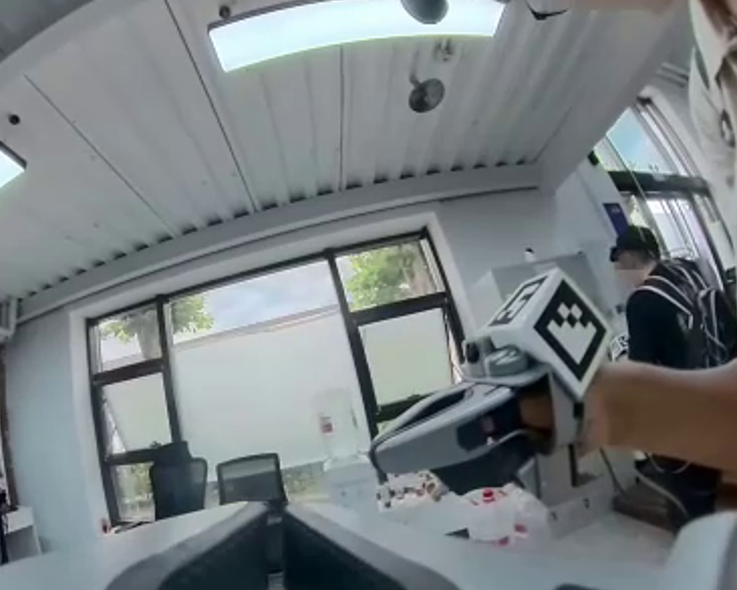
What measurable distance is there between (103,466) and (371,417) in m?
2.669

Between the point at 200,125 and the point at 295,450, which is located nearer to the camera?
the point at 200,125

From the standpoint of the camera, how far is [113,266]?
218.7 centimetres

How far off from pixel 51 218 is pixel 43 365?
65.73 inches

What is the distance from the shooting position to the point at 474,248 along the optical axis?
112.36 inches

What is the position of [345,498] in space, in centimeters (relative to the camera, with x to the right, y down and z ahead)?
(-8.3, 132.0, 173.9)

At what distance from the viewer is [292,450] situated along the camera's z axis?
2.321m

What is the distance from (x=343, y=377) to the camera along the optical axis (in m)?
2.589

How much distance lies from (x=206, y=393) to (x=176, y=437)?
516mm

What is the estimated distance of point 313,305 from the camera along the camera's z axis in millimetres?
2769

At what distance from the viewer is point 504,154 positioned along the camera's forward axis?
2928 millimetres

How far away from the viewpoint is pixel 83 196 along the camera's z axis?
1.495 meters

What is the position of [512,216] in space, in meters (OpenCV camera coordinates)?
(1.408, -0.774, 3.053)

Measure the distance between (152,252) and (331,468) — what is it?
237.0 cm

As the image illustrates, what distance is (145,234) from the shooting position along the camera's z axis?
2165 millimetres

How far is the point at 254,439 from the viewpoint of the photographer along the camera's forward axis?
2.294 m

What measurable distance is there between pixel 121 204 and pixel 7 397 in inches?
105.28

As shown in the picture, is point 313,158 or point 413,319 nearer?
point 313,158

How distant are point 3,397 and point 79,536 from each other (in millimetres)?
1809

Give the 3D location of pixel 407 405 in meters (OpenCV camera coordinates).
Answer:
(0.369, 0.939, 2.590)

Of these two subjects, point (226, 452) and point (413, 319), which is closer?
point (226, 452)
